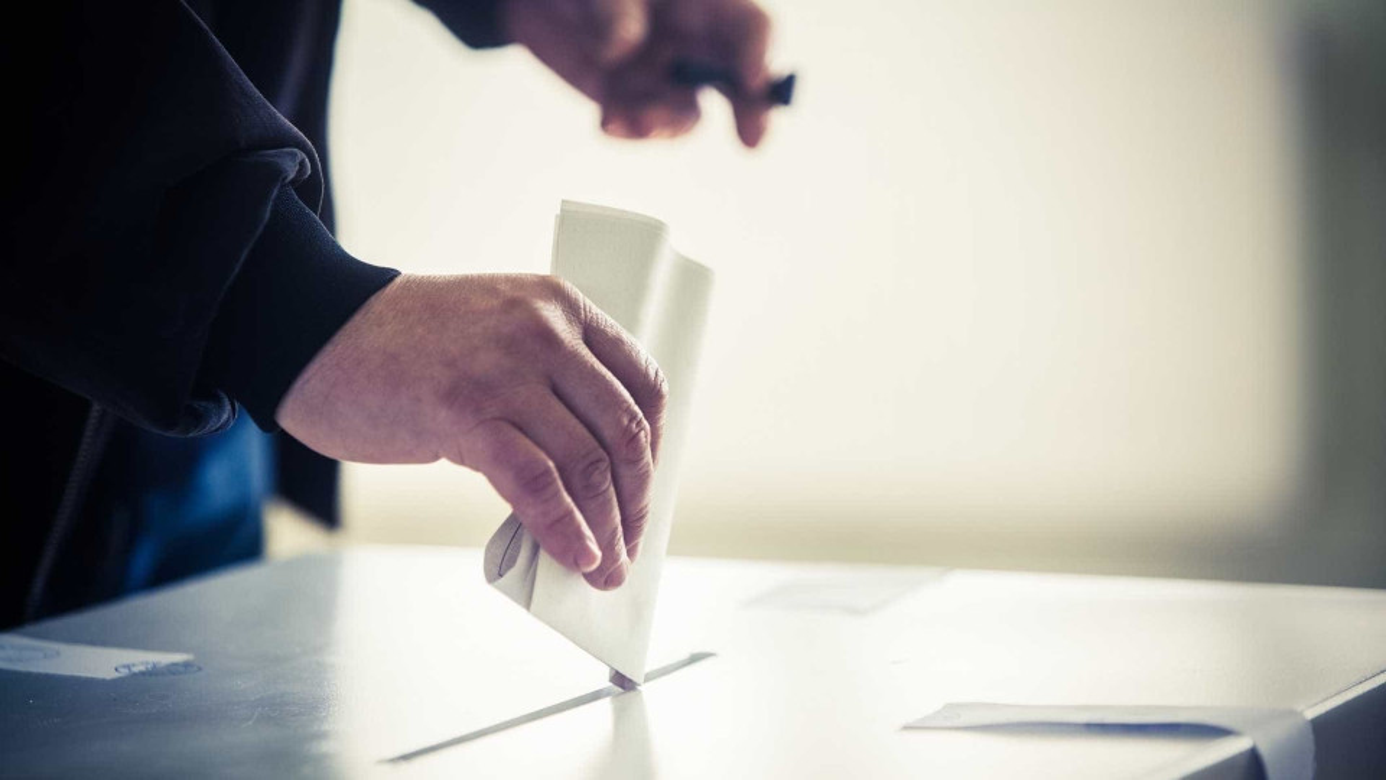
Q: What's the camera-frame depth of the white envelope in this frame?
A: approximately 0.754 meters
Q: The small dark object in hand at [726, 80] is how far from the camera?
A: approximately 0.975 meters
